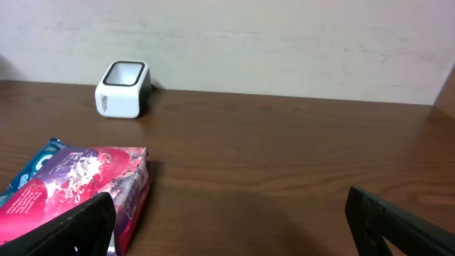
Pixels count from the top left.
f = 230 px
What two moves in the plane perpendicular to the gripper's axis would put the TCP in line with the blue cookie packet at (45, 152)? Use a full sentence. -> Aligning the claw with the blue cookie packet at (45, 152) in the gripper frame takes 25.6cm to the left and 9.5cm down.
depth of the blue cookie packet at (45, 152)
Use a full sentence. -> The estimated depth of the blue cookie packet at (45, 152) from the camera is 32.2cm.
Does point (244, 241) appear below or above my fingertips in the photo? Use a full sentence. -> In the photo, point (244, 241) is below the fingertips.
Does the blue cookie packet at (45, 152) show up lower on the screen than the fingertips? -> No.
